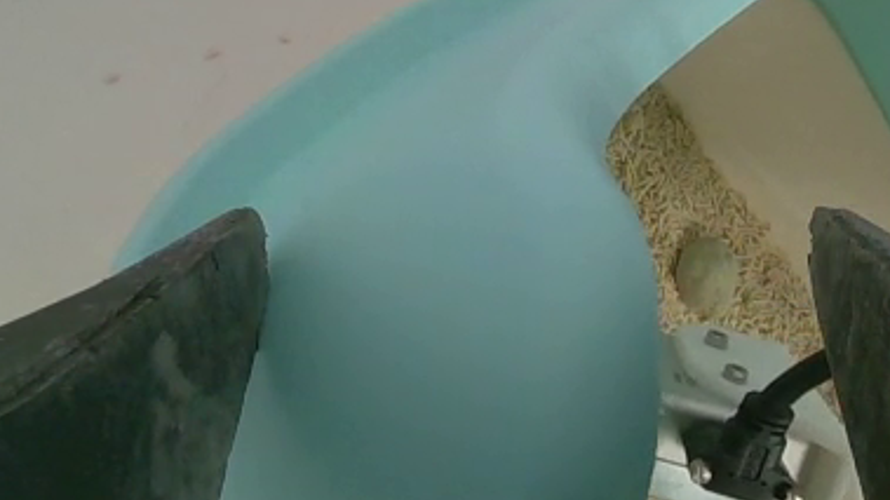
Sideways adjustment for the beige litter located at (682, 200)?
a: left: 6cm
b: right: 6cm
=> b
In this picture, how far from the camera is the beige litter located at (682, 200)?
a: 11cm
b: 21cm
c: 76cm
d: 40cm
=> d
